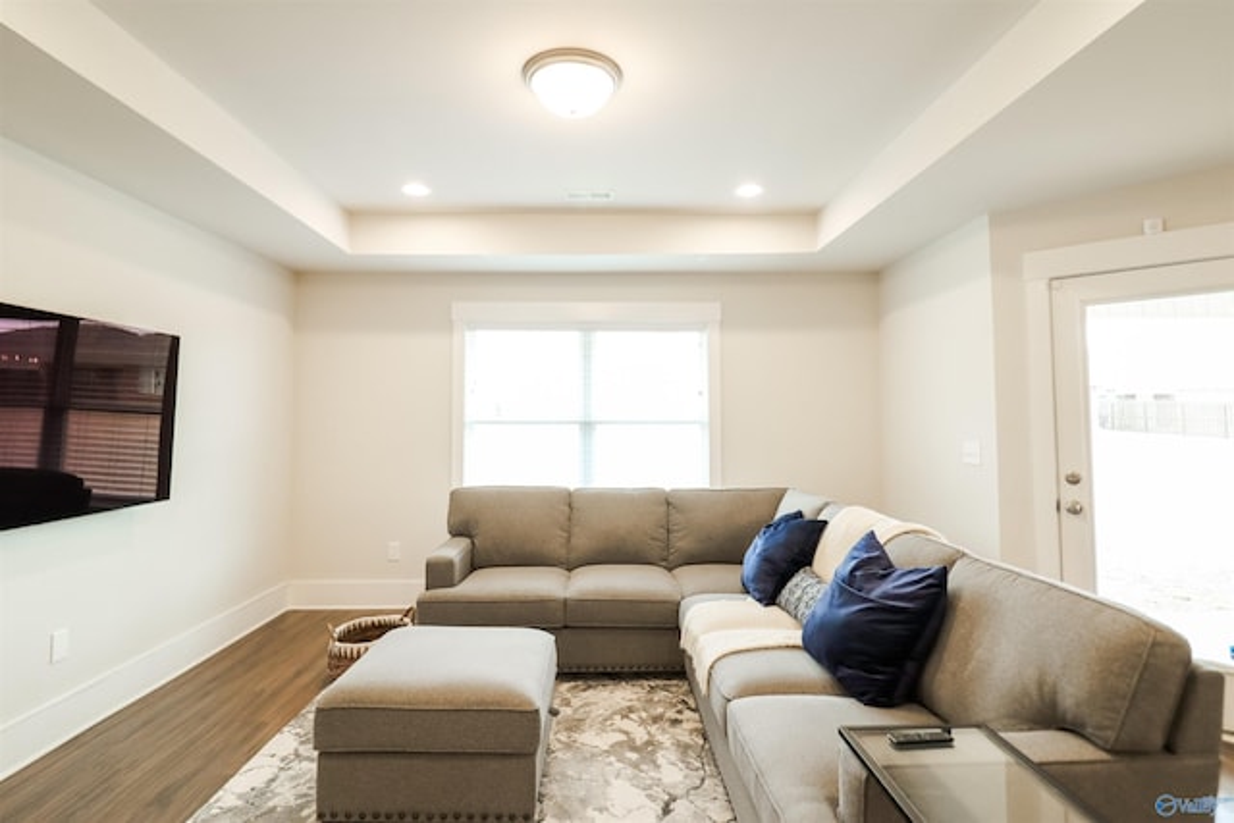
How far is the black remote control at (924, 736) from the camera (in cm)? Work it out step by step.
Edges: (888, 740), (953, 737)
Physical span parallel to the image plane ≈ 14.5 cm
Apparent span = sqrt((953 - 888)^2 + (740 - 737)^2) = 65 px
Focal length ≈ 560 px
Distance from the camera = focal length * physical span / apparent span = 560 * 14.5 / 65 = 124.9 cm
